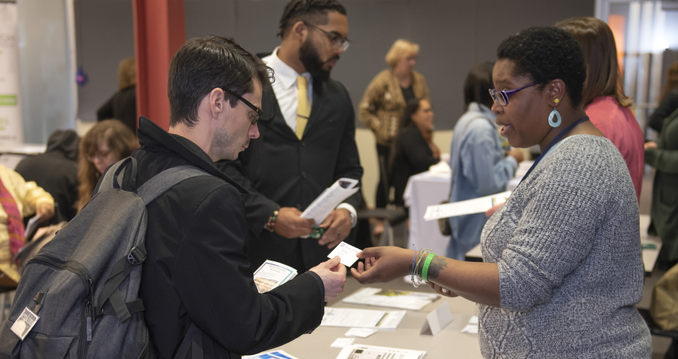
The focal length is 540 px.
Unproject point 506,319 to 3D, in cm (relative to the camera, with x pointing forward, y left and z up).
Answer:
(134, -41, -34)

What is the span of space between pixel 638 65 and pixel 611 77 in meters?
6.43

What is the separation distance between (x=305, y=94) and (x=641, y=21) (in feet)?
22.5

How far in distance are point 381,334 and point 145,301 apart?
1.06 metres

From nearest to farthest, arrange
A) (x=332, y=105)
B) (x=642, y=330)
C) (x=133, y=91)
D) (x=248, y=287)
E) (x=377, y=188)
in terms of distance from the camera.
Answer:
(x=248, y=287), (x=642, y=330), (x=332, y=105), (x=133, y=91), (x=377, y=188)

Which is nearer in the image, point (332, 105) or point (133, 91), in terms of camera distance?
point (332, 105)

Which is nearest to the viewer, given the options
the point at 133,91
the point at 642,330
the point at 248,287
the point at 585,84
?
the point at 248,287

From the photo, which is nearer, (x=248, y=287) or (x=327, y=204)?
(x=248, y=287)

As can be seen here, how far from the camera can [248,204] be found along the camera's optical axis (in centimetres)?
210

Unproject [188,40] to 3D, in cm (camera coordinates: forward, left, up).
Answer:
(122, 34, 31)

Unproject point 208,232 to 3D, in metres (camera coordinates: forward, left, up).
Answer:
(1.04, 0.25, -0.10)

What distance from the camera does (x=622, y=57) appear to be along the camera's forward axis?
7.46 metres

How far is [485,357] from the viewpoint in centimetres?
143

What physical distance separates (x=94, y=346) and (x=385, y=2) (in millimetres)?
7190

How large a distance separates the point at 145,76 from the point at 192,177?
1794mm

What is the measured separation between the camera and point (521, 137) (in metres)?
1.40

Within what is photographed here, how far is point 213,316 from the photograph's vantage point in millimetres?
1053

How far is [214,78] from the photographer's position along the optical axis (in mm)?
1181

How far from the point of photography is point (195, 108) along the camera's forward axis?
3.91 ft

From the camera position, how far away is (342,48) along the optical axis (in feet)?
7.80

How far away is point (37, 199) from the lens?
3570 mm

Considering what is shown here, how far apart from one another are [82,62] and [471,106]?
5.14 metres
